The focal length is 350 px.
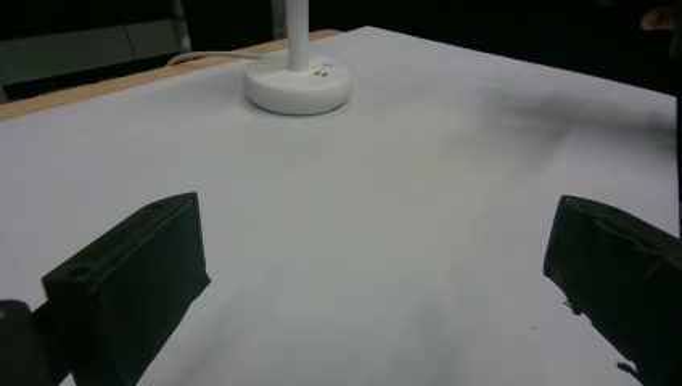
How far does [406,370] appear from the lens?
156mm

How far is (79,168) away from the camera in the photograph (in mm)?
266

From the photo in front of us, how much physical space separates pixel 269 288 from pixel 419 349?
0.082 m

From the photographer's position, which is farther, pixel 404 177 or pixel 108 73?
pixel 108 73

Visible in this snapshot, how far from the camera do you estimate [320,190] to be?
25.9cm

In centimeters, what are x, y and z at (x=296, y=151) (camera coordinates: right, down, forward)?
(-3.8, -3.6, 30.0)

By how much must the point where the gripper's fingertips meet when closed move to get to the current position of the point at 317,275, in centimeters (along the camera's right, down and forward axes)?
(-2.3, 3.9, 8.3)

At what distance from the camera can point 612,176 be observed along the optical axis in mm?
296

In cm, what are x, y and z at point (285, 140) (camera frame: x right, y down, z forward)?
(-5.0, -4.7, 31.4)

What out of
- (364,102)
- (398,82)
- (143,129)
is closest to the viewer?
(143,129)

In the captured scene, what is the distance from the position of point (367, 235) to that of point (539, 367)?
11.2 centimetres

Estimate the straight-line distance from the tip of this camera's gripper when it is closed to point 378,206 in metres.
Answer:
0.136

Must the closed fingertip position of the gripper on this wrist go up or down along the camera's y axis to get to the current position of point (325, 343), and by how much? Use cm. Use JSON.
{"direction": "down", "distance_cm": 6.4}

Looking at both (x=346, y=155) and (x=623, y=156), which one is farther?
(x=623, y=156)

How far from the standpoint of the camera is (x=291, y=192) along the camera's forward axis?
255mm

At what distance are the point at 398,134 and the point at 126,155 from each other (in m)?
0.238

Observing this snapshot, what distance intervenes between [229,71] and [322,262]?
34.1 cm

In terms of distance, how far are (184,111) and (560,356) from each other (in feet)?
1.179

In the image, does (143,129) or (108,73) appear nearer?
(143,129)

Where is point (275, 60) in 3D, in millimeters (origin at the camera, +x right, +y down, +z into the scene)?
(-75, -153, 400)

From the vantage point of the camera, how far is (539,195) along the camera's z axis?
0.268 m

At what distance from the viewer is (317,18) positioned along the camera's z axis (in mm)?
1011

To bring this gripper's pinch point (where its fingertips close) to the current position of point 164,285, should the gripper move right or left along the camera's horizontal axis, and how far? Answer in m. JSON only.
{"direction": "left", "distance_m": 0.047}

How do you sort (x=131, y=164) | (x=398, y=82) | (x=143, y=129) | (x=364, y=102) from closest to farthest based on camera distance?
(x=131, y=164), (x=143, y=129), (x=364, y=102), (x=398, y=82)

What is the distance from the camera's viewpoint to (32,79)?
1.410 meters

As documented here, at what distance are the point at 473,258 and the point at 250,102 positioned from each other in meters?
0.279

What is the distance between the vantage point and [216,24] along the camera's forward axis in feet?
4.809
